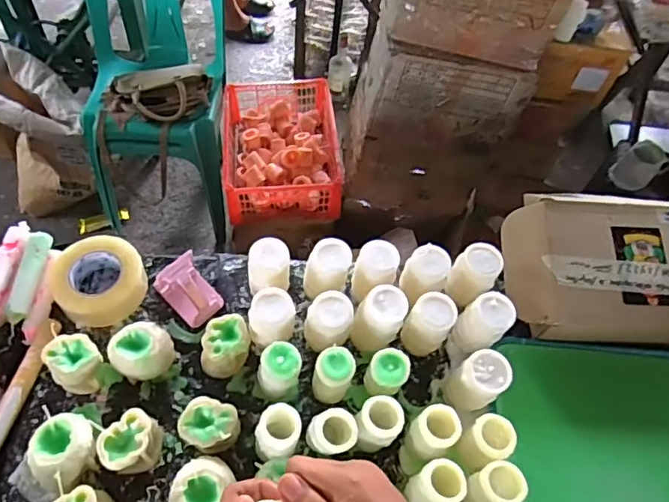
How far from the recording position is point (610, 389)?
2.606 feet

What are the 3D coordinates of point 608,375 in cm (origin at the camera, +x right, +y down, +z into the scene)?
(40.1, 18.2, 80.4)

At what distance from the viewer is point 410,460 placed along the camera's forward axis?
2.371 ft

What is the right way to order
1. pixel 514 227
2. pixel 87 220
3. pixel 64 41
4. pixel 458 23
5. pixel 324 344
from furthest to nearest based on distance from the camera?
pixel 87 220
pixel 64 41
pixel 458 23
pixel 514 227
pixel 324 344

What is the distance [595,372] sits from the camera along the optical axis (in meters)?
0.804

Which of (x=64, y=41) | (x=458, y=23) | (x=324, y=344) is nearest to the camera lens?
(x=324, y=344)

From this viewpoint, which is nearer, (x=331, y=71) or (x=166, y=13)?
(x=166, y=13)

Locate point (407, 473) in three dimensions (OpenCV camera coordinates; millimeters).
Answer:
(98, 303, 725)

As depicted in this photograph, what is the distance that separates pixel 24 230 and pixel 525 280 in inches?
30.34

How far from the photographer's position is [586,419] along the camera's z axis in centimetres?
77.3

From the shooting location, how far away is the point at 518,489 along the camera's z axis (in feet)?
2.052

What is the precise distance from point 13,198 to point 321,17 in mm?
1358

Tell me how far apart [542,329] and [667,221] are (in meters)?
0.255

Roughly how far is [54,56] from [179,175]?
1.712 feet

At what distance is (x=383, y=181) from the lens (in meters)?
1.439

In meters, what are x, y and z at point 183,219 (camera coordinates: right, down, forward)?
(-0.502, -0.106, 1.713)

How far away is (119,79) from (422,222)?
91.5 centimetres

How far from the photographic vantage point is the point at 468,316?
2.472ft

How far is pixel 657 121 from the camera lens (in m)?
2.104

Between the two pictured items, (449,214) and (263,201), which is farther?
(449,214)

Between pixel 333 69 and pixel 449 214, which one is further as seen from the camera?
pixel 333 69

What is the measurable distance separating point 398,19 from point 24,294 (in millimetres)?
925

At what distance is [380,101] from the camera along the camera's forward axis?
4.150 feet
